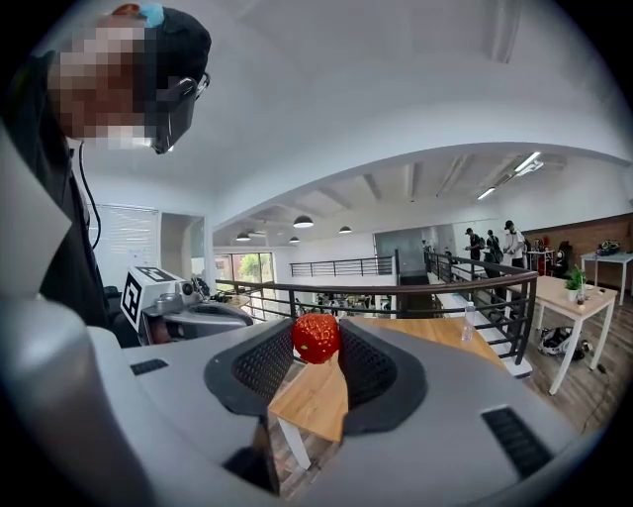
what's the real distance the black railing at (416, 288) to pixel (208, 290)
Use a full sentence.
The black railing at (416, 288) and pixel (208, 290) sit about 2.12m from each other.

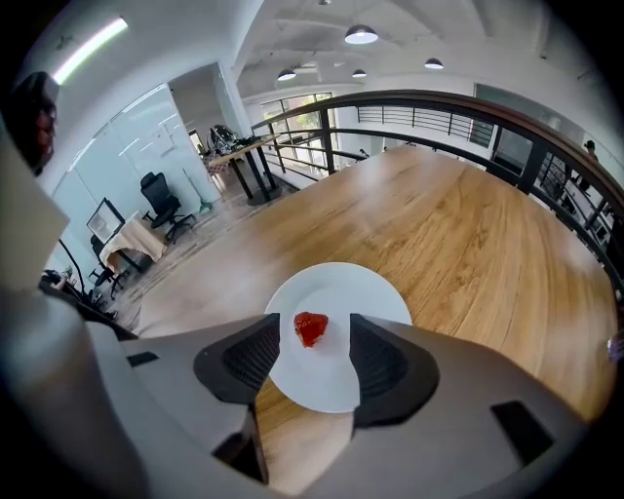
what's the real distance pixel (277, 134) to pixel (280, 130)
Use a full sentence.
Pixel (277, 134) and pixel (280, 130) sit about 4.14m from each other.

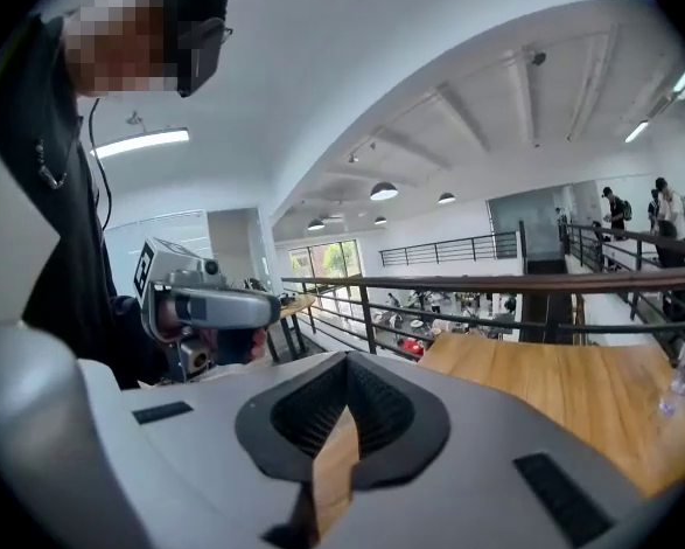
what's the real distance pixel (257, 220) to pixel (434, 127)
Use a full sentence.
Pixel (257, 220) and pixel (434, 127) sit about 3.56m from each other.

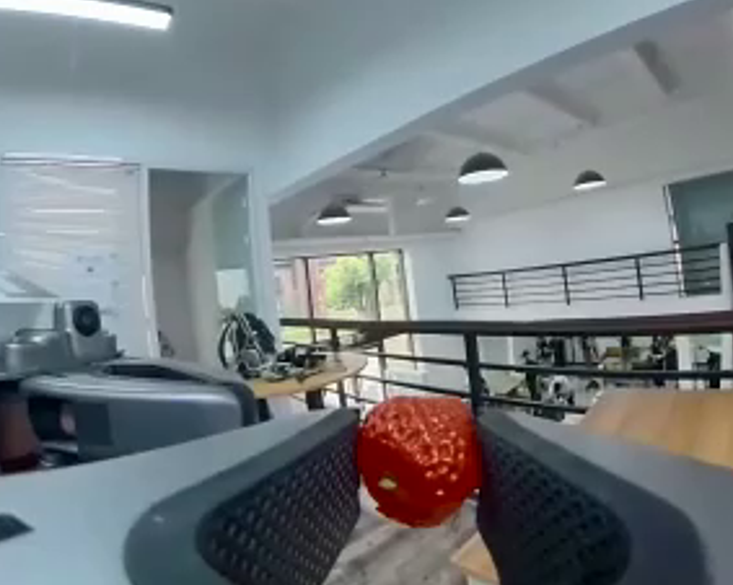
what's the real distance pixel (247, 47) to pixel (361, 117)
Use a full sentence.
Pixel (247, 47) and pixel (361, 117) sit about 1.46m from each other.

